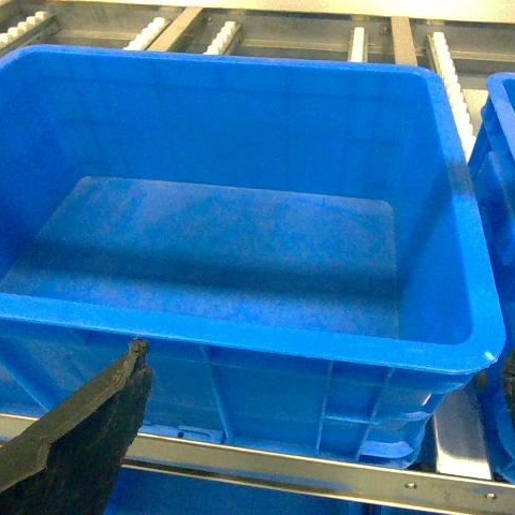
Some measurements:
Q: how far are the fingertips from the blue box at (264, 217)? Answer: About 0.409 metres.
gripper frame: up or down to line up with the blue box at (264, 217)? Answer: Down.
